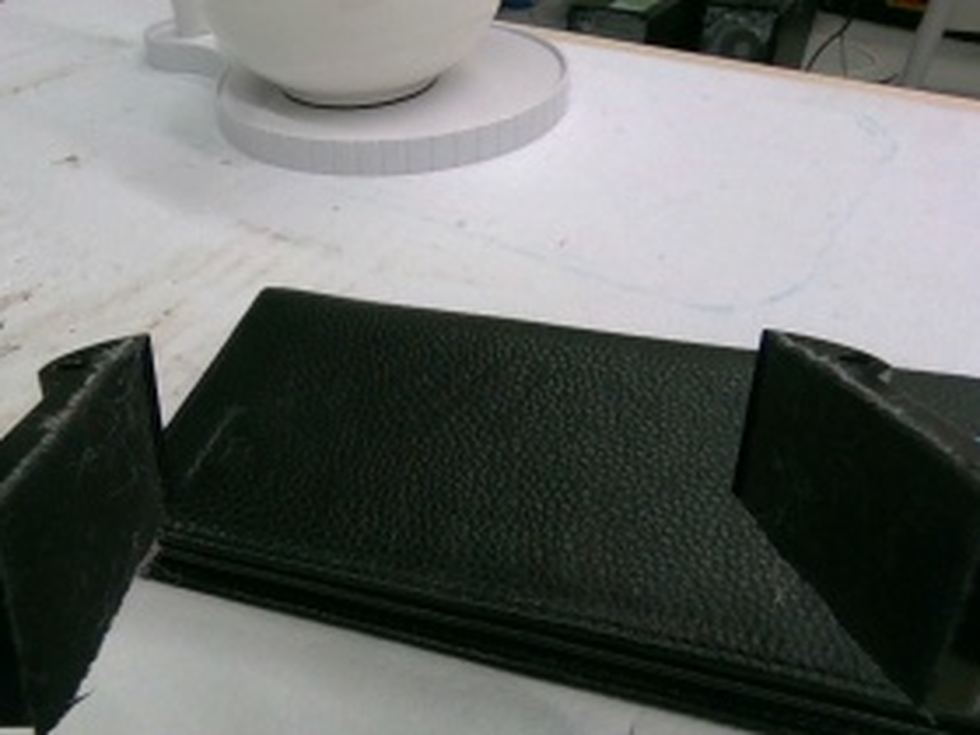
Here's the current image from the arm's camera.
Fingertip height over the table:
2.2 in
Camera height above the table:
5.5 in
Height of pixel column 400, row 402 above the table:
0.7 in
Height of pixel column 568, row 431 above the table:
0.7 in
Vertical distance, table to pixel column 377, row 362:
0.8 in
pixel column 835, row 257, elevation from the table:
0.0 in
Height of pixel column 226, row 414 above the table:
0.7 in
